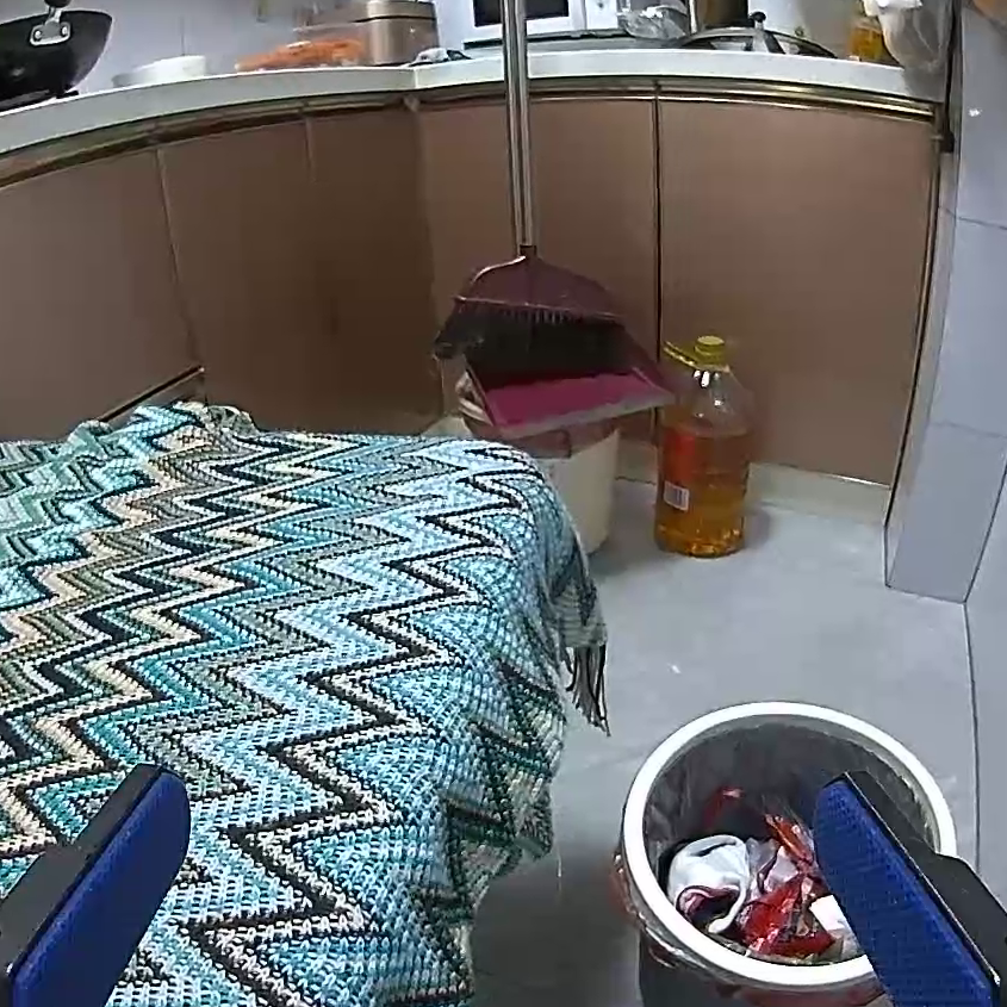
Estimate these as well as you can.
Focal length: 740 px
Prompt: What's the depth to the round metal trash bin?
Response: approx. 48.7 centimeters

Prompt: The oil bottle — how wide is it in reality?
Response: approx. 15.7 centimeters

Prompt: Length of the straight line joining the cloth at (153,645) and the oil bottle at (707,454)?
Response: approx. 92.4 centimeters

